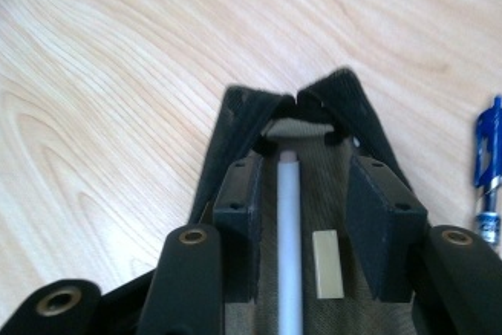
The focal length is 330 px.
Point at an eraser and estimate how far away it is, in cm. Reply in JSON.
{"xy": [326, 276], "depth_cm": 16.1}
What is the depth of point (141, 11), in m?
0.27
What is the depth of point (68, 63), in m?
0.25
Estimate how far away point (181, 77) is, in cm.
23.7
